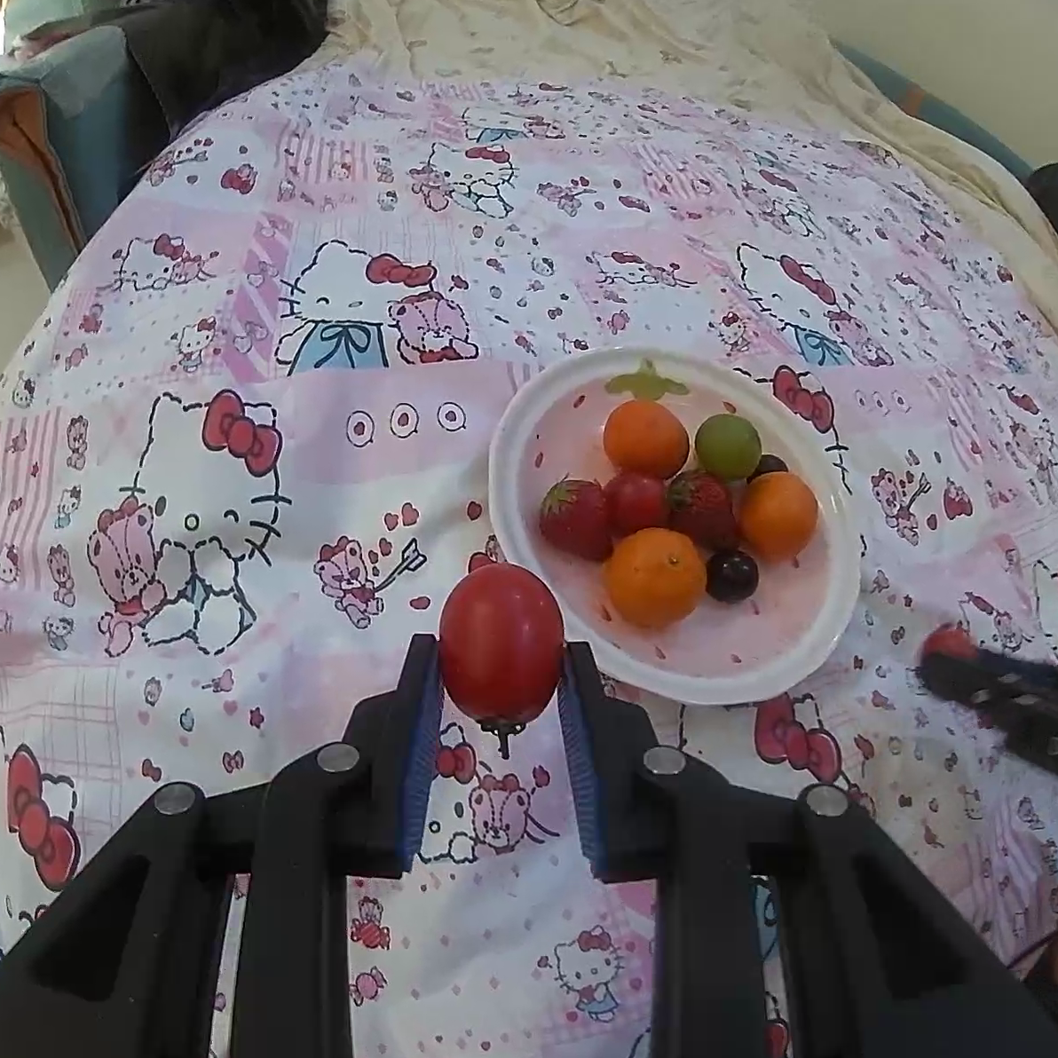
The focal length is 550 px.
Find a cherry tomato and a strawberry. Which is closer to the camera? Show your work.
Cherry tomato: at (501, 622), depth ~ 11.8 cm
Strawberry: at (575, 522), depth ~ 23.5 cm
Depths: 11.8 < 23.5
Closer: cherry tomato
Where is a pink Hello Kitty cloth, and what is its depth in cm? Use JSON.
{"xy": [225, 490], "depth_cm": 22.4}
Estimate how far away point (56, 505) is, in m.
0.206
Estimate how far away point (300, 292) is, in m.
0.299
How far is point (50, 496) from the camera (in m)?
0.207
